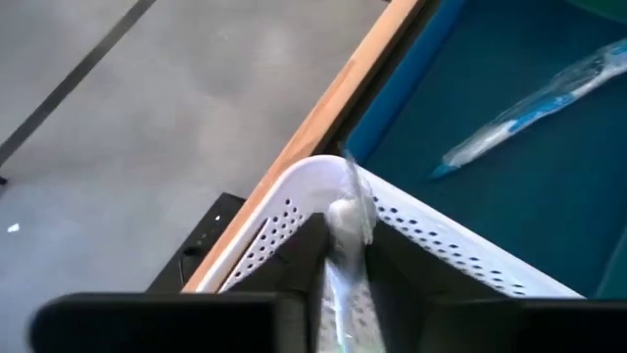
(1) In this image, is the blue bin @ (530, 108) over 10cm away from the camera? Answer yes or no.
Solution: yes
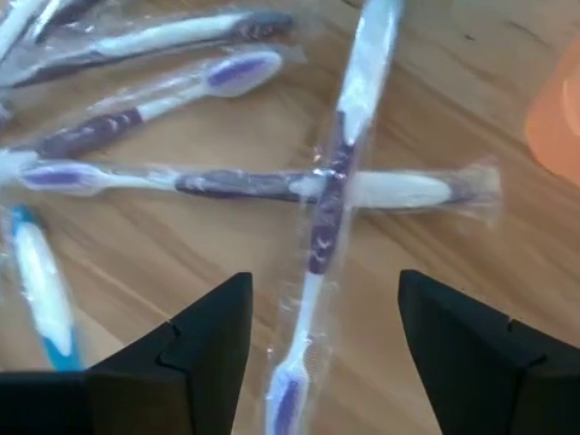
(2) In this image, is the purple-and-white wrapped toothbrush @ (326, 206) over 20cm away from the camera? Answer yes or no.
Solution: no
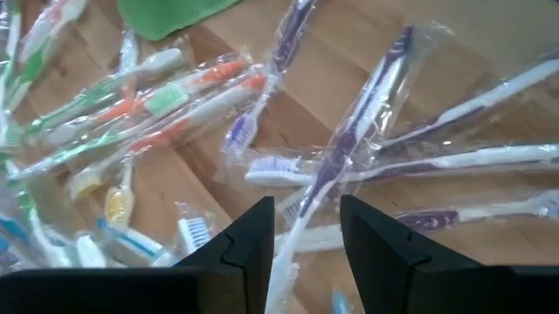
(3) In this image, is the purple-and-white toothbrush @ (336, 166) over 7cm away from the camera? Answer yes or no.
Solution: yes
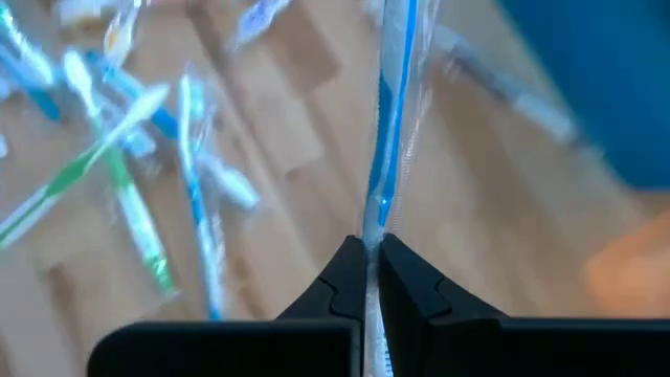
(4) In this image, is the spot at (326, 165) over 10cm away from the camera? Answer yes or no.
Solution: yes
